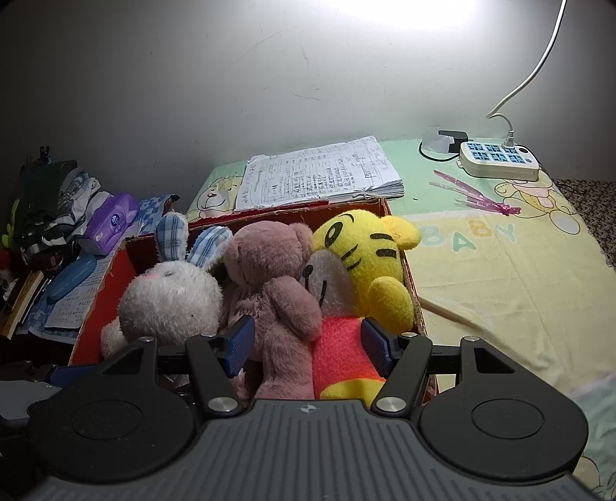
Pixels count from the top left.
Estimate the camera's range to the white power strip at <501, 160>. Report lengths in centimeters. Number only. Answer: 44
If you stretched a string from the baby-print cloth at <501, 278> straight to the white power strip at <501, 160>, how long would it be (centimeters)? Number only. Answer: 27
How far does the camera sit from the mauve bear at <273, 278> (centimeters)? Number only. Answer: 20
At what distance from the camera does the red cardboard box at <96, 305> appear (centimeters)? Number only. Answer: 22
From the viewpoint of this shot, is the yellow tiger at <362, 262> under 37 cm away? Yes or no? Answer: yes
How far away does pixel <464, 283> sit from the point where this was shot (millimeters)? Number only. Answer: 319
